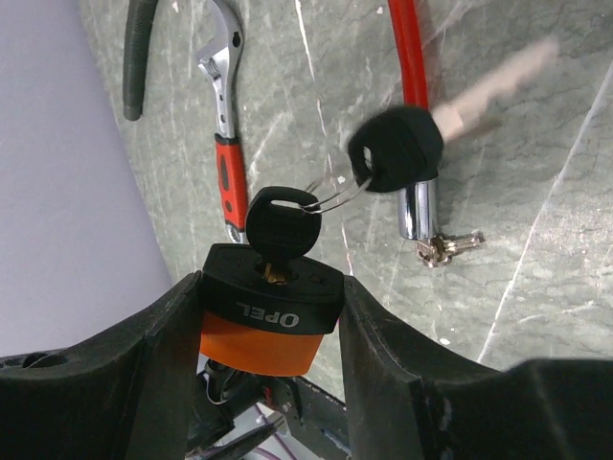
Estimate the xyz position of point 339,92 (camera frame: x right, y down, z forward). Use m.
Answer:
(0.023, -0.097, 0.295)

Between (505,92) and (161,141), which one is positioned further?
(161,141)

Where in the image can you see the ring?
(337, 196)

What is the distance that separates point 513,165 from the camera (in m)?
0.223

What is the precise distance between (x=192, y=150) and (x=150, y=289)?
0.382 m

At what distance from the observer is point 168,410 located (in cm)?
9.2

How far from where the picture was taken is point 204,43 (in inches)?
15.60

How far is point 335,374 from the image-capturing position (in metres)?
0.448

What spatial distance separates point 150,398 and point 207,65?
0.359 meters

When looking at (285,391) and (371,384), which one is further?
(285,391)

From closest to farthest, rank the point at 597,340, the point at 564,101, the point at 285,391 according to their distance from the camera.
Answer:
1. the point at 564,101
2. the point at 597,340
3. the point at 285,391

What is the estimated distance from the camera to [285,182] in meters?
0.384

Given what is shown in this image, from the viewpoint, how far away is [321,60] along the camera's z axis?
295 mm

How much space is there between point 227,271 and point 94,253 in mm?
672

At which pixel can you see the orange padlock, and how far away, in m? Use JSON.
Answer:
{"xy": [259, 347], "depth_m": 0.140}

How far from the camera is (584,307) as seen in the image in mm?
223

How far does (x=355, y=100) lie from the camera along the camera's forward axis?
28.6 centimetres

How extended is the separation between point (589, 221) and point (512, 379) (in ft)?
0.684

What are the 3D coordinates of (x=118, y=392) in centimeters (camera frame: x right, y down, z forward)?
(-3.0, 2.6, 6.5)
